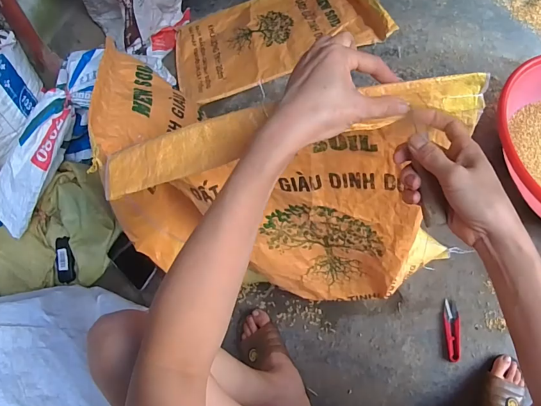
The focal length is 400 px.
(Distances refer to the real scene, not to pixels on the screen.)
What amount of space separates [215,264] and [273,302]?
19.21 inches

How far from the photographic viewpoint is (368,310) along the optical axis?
71.4 centimetres

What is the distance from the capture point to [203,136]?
1.253ft

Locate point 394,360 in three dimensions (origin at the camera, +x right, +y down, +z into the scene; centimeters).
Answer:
(21.5, 29.1, 65.8)

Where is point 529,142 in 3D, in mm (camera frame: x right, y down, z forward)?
(552, -141, 715)

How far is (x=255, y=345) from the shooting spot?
69.3cm

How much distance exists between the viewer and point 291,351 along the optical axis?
71.7cm

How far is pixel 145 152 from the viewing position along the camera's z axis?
0.404 m

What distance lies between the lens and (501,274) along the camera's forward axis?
0.904ft

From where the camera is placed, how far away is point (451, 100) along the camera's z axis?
13.05 inches

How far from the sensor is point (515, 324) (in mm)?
272

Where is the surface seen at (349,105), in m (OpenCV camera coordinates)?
(0.059, -0.076, 0.296)

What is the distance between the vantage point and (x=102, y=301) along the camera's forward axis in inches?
31.45
